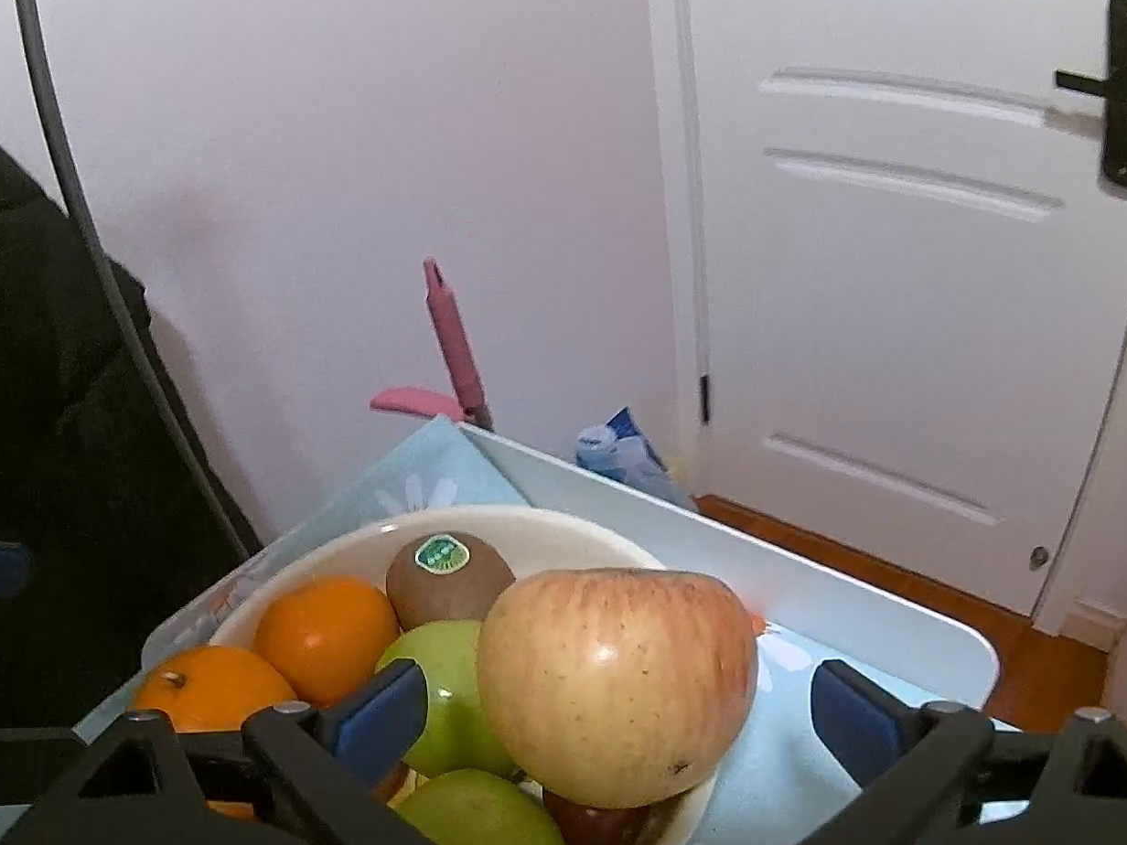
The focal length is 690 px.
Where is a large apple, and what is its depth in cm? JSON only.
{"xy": [617, 681], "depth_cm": 14.8}
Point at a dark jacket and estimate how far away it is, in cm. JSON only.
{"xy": [53, 433], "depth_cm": 38.5}
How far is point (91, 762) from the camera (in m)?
0.064
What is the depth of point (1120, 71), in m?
0.561
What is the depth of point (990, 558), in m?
1.156
